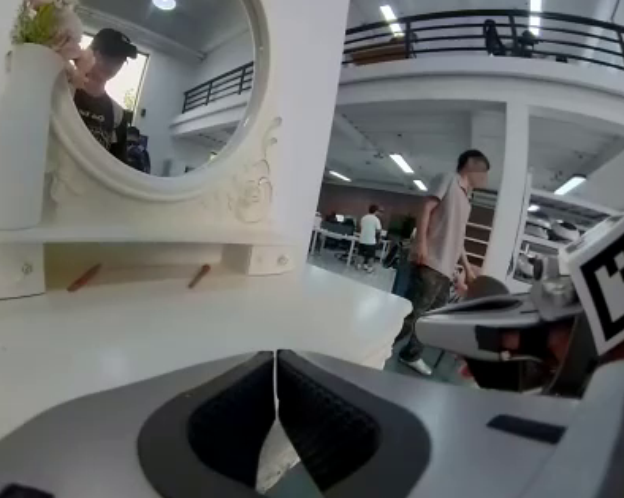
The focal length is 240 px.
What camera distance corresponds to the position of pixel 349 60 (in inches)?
108.72

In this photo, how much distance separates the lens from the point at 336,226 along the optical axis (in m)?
4.688

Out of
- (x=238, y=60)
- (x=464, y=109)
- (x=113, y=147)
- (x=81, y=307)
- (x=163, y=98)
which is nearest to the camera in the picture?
(x=81, y=307)

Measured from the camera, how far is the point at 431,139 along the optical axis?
3.573 m

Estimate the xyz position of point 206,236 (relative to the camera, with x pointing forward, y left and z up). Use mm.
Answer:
(405, 190, 23)

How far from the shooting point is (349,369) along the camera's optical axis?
0.091 metres

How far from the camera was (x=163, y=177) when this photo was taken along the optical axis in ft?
1.317

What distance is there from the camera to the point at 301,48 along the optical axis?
61.3cm

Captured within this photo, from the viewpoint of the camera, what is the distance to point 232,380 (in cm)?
7.8

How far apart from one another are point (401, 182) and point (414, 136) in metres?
1.315

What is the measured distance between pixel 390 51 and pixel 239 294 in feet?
11.317

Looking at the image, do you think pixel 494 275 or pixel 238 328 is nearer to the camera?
pixel 238 328

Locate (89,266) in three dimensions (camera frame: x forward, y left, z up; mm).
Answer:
(317, 392, -34)

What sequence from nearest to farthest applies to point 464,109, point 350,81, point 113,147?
point 113,147, point 464,109, point 350,81

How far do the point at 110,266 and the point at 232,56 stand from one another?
57.3cm

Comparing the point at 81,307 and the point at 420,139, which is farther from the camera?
the point at 420,139

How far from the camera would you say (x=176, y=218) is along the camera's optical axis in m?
0.453

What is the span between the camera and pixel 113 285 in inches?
11.71

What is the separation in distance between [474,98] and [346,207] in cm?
319.8

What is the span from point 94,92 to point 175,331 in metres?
0.436

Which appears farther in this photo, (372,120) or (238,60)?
(372,120)

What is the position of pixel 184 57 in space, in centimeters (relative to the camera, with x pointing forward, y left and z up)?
(39.0, 26.7, 42.7)

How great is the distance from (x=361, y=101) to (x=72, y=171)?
3.053m
